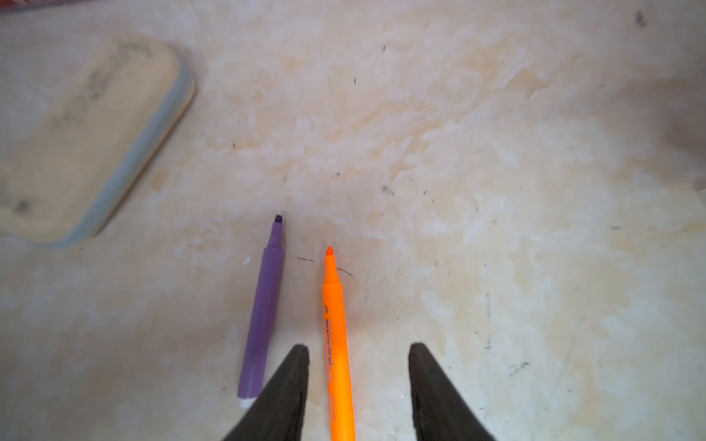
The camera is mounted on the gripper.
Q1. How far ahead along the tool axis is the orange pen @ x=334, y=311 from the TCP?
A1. 6 centimeters

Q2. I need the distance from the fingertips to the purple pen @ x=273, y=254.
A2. 11 centimeters

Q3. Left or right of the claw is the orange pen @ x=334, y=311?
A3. Left

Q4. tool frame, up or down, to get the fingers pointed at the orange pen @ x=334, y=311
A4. Down

